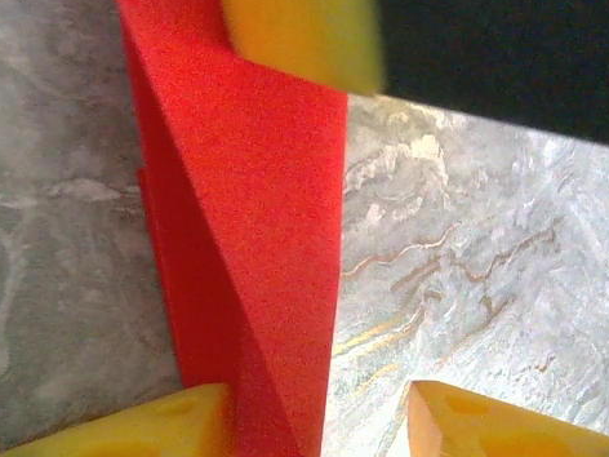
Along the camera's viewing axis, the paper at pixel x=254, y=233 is 8.6 cm out.
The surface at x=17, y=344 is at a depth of 7.6 cm.
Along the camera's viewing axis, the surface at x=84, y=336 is 8.2 cm out.
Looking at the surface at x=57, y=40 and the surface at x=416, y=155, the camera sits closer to the surface at x=57, y=40.
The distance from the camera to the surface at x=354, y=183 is 12.1 cm.
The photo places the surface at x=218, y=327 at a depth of 9.3 cm.
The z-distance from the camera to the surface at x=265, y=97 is 8.2 cm.
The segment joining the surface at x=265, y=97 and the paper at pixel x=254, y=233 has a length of 2.2 cm.
